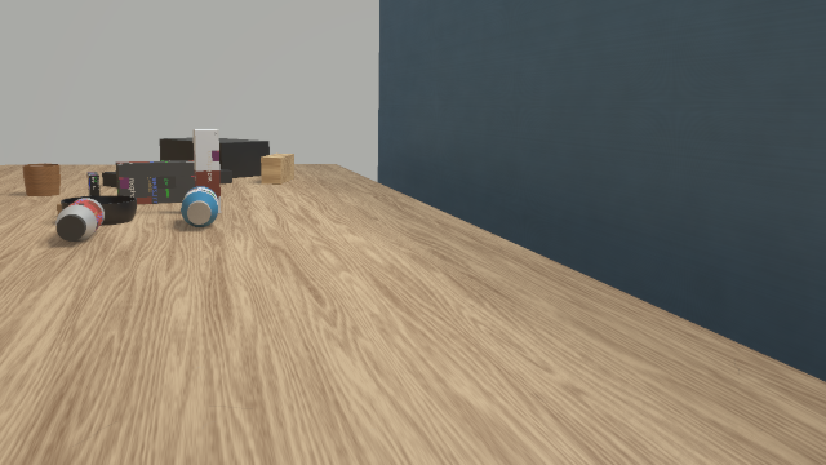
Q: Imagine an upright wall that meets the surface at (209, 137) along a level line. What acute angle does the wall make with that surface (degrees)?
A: 1
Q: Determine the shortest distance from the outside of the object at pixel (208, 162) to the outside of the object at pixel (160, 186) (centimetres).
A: 12.2
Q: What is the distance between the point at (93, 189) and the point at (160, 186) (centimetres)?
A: 11.3
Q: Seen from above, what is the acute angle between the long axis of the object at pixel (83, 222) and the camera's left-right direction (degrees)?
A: 75
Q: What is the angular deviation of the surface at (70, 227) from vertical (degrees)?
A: 0
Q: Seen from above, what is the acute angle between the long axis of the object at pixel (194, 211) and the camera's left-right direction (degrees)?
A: 75
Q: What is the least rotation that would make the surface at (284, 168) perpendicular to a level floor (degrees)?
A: 0
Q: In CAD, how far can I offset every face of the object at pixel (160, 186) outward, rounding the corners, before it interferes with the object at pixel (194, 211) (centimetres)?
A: 18.5
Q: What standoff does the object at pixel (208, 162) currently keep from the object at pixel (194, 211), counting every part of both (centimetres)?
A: 5.0
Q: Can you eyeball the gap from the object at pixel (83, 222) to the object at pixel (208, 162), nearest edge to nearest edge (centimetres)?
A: 16.8
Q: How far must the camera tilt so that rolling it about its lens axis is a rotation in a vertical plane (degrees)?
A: 10
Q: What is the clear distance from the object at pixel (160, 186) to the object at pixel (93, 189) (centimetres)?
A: 3.9
